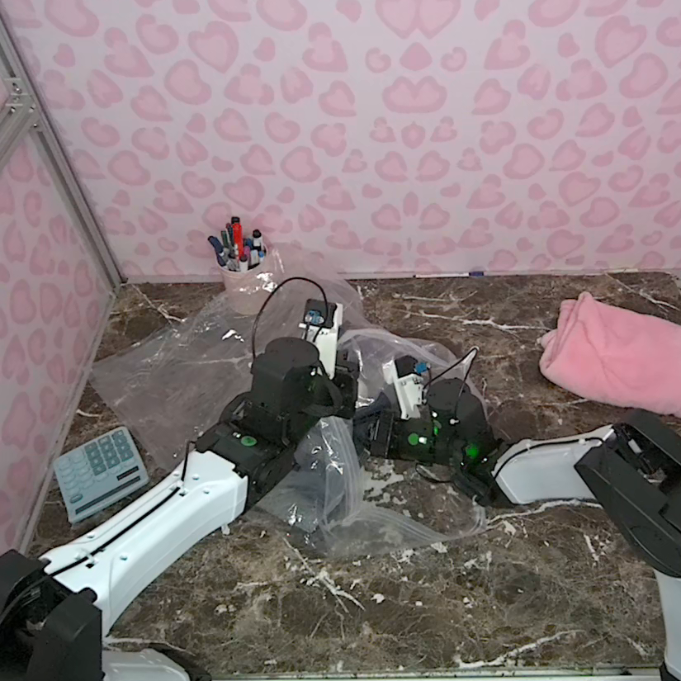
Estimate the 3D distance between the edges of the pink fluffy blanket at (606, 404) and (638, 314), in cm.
19.0
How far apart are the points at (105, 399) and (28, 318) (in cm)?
17.8
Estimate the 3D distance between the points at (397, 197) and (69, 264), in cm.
60.9
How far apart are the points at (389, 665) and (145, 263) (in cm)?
87.7
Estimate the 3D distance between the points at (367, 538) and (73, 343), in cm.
65.9
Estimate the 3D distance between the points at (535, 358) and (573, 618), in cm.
43.1
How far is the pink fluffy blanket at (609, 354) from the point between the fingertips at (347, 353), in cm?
49.2
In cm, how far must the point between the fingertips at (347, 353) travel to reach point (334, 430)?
10.6
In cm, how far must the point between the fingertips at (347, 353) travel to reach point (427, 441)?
16.0
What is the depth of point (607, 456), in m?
0.556
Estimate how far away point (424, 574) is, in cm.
86.8
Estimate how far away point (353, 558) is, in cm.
88.1
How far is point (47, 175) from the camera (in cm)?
103.9
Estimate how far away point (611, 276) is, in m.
1.248
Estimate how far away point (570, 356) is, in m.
1.044
